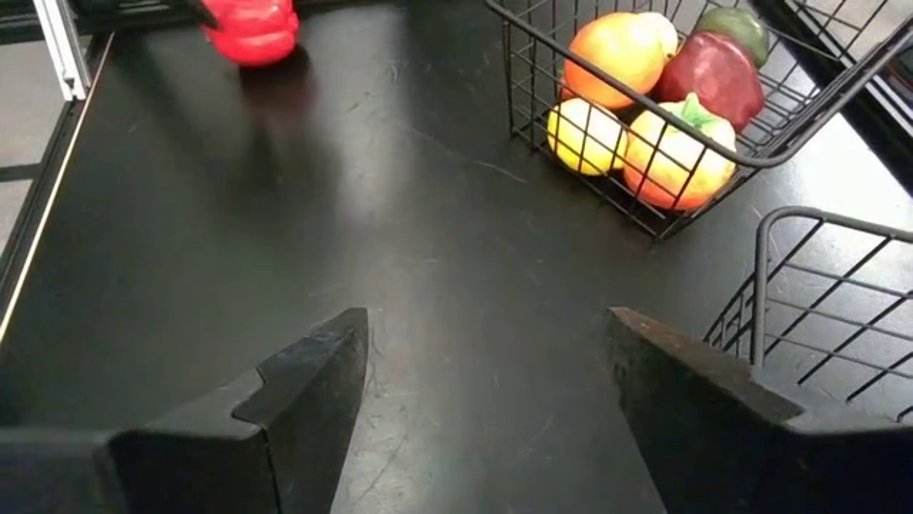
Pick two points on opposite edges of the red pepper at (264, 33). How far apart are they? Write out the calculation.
Physical span ≈ 8.1 cm
Opposite edges: (206, 33), (297, 33)
Span in the image = 297 - 206 = 91 px
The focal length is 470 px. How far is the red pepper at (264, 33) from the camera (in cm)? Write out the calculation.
Distance = focal length × physical span / span in the image = 470 × 8.1 / 91 = 41.8 cm
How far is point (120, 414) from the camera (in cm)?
29.8
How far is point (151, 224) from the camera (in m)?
0.38
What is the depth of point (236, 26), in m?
0.42
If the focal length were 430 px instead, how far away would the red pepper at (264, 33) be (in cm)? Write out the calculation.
Distance = focal length × physical span / span in the image = 430 × 8.1 / 91 = 38.3 cm
